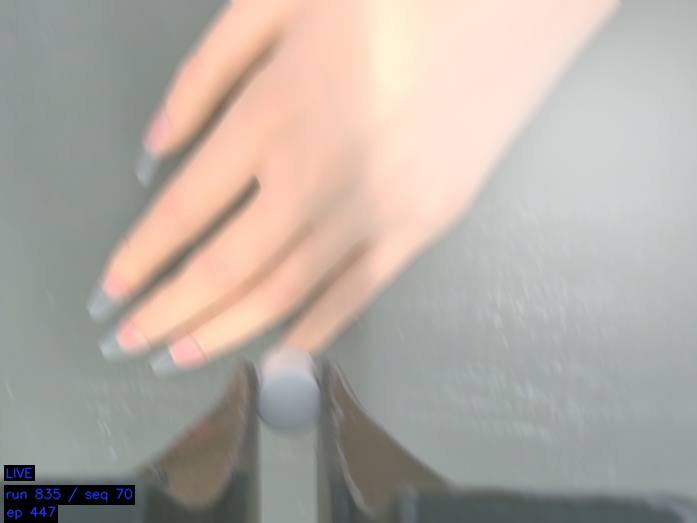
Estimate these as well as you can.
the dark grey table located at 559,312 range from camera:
17 centimetres
